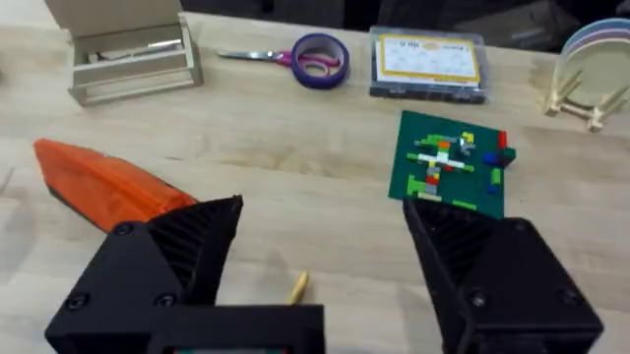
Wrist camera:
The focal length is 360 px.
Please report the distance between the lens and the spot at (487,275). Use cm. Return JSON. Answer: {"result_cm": 11.5}
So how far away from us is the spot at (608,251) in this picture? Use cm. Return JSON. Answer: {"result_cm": 48.0}
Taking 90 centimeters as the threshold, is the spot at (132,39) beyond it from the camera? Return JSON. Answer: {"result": false}
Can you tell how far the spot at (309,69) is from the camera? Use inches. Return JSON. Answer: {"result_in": 24.1}
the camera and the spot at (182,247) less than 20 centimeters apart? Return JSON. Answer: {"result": true}
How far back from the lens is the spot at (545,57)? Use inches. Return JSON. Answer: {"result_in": 25.7}
